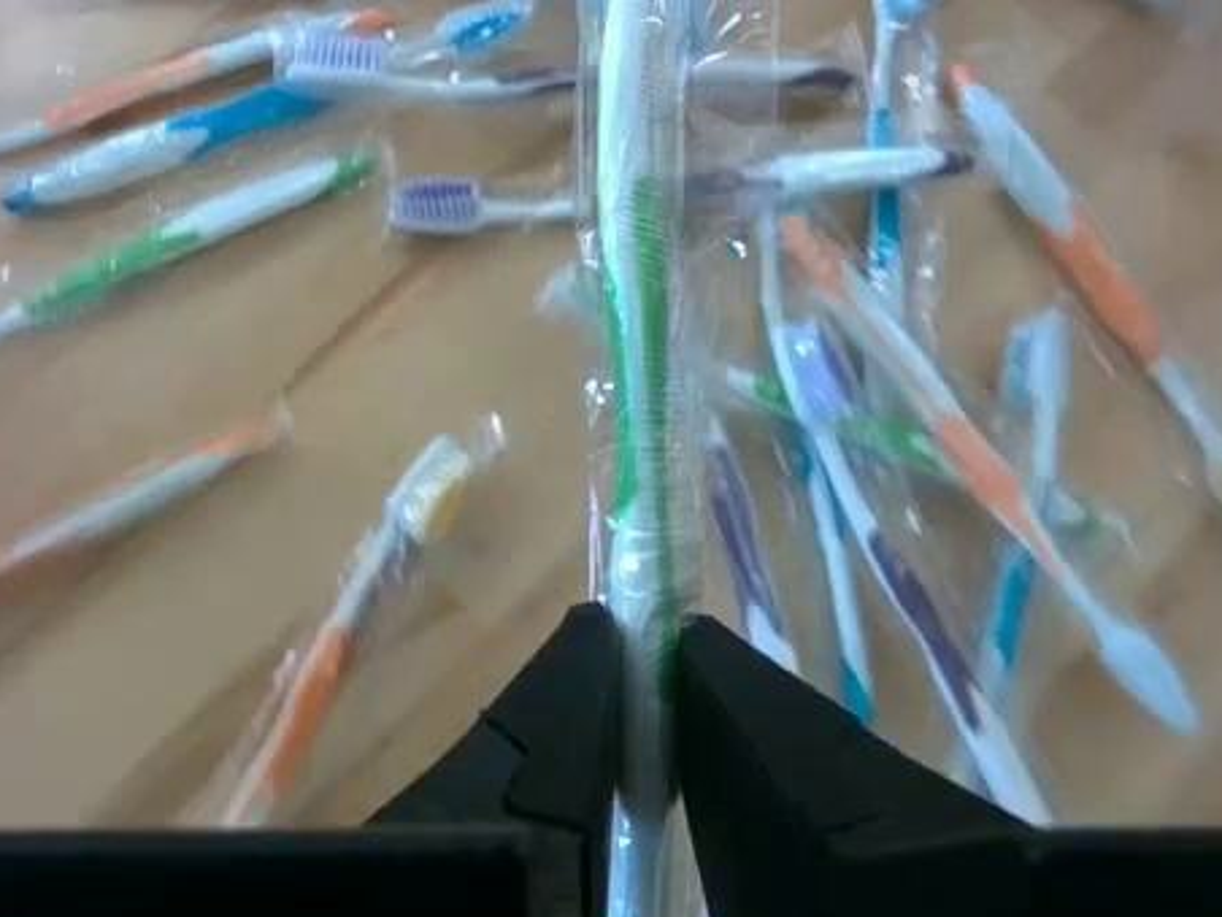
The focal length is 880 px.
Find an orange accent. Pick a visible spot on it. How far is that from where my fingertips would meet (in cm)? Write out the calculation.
Where the fingertips would meet: pixel (643, 648), depth ≈ 11.0 cm
Orange accent: pixel (1123, 309), depth ≈ 28.7 cm
Ahead = object depth - fingertip depth = 28.7 - 11.0 = 17.7 cm
Right of the fingertips ≈ 17.6 cm
Down from the fingertips ≈ -8.0 cm
Distance = sqrt(ahead^2 + right^2 + down^2) = sqrt(17.7^2 + 17.6^2 + (-8.0)^2) = 26.2 cm
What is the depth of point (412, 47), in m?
0.296
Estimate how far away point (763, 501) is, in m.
0.273
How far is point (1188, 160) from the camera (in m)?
0.299
